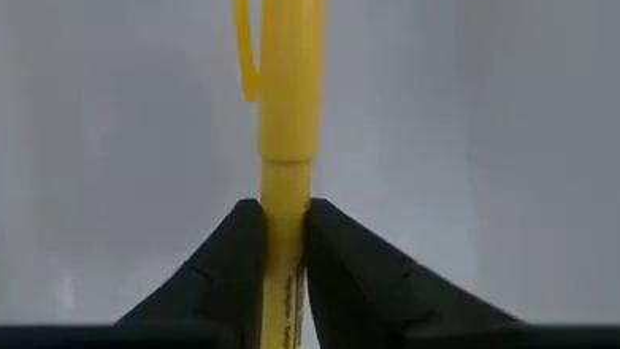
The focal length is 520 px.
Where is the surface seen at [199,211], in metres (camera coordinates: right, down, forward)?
(-0.030, 0.010, 0.134)

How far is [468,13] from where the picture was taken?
15.0 centimetres

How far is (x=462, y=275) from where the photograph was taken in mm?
167

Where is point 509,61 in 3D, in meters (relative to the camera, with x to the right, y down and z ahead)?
(0.058, -0.034, 0.158)

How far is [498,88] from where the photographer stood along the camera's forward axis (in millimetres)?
159

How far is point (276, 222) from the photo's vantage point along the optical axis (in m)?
0.097

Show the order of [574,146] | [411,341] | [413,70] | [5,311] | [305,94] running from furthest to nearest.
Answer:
1. [574,146]
2. [413,70]
3. [5,311]
4. [305,94]
5. [411,341]

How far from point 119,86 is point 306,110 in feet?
0.182

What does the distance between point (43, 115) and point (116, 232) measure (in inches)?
1.36

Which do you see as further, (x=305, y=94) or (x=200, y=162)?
(x=200, y=162)

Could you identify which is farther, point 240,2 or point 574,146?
point 574,146

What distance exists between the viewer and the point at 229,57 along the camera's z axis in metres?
0.129

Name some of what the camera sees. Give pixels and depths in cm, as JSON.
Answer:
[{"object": "yellow marker", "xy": [283, 86], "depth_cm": 9.1}]

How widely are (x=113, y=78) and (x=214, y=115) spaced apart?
2.7 cm

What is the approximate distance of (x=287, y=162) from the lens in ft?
0.310

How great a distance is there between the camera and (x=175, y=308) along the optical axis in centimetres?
6.2

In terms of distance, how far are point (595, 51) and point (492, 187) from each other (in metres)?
0.054

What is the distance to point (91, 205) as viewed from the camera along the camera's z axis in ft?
0.408
